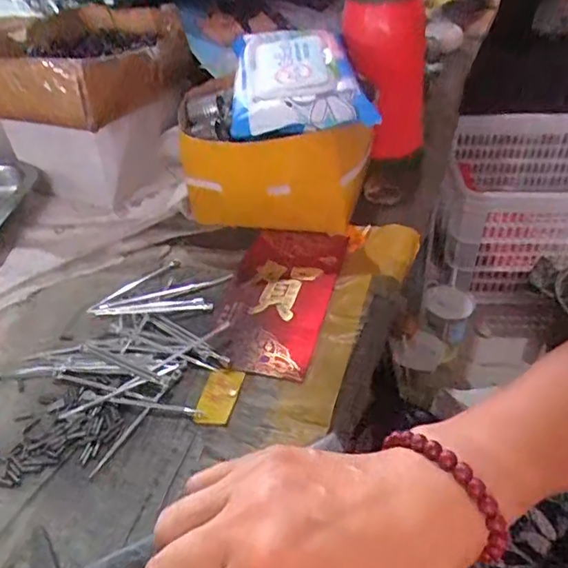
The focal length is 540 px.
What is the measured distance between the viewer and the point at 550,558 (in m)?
0.408

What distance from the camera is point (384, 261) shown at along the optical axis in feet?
1.531

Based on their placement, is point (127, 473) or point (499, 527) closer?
point (499, 527)

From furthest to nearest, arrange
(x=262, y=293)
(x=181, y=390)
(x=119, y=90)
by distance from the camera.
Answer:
(x=119, y=90), (x=262, y=293), (x=181, y=390)

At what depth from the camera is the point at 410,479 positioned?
0.758ft

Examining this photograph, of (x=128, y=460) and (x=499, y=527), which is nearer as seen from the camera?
(x=499, y=527)

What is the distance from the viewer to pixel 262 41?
19.22 inches

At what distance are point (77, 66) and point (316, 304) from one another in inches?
10.93

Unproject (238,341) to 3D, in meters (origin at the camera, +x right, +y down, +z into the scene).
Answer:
(-0.033, 0.042, 0.397)

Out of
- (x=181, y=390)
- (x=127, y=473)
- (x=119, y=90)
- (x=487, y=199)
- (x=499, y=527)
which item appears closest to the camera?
(x=499, y=527)

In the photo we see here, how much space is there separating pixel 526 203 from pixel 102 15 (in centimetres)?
92.5

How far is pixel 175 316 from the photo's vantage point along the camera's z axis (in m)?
0.426

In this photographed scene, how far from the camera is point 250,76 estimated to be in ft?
1.517

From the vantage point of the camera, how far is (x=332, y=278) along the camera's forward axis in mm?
443

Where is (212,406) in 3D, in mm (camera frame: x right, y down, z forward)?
(-47, 81, 362)

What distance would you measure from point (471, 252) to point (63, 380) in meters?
0.999

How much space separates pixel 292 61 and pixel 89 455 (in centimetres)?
33.6

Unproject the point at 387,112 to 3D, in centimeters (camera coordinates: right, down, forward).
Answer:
(10.5, -17.5, 55.6)

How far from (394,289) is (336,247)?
71mm

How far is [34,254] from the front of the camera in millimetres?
509

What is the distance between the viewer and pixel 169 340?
16.01 inches

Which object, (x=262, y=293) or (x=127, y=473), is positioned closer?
(x=127, y=473)

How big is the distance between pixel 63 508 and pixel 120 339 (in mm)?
129
